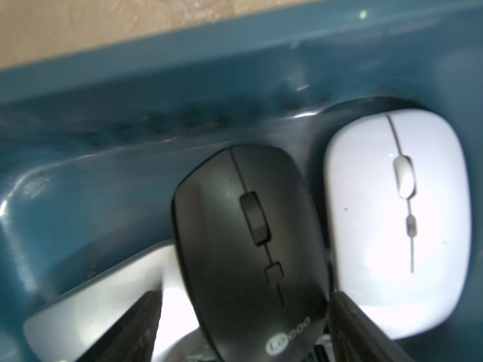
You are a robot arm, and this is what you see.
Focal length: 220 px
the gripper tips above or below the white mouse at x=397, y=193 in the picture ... Below.
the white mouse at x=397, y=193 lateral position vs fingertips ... 5.8 cm to the right.
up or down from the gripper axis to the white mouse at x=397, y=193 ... Up.
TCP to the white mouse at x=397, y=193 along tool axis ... 0.9 cm.
